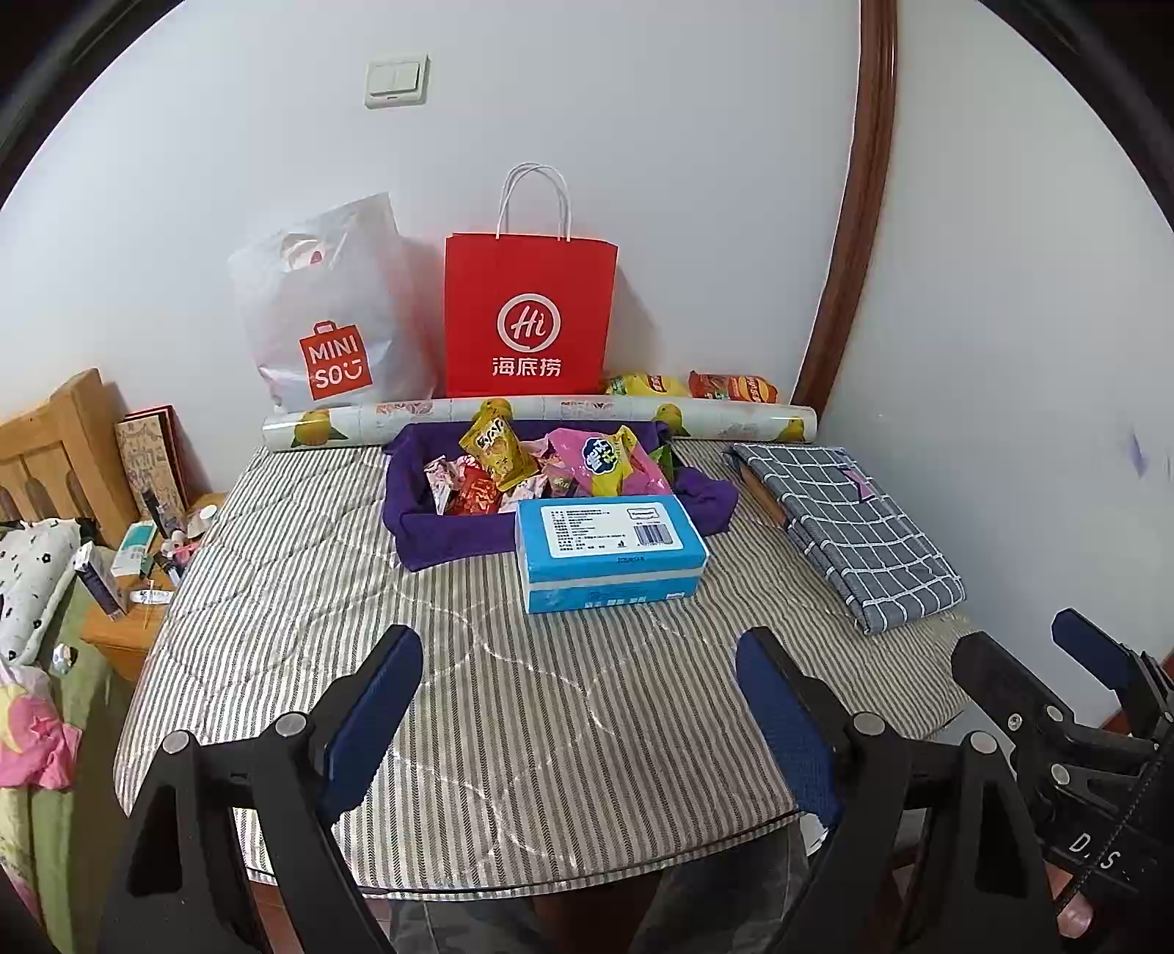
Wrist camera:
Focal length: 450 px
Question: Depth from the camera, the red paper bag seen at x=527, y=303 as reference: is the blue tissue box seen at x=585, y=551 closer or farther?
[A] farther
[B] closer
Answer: B

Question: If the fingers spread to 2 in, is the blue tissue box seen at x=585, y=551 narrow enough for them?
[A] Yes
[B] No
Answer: B

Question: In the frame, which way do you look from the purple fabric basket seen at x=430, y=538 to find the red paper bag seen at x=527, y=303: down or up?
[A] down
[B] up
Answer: B

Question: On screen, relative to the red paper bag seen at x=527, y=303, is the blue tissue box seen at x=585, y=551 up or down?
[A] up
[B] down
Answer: B

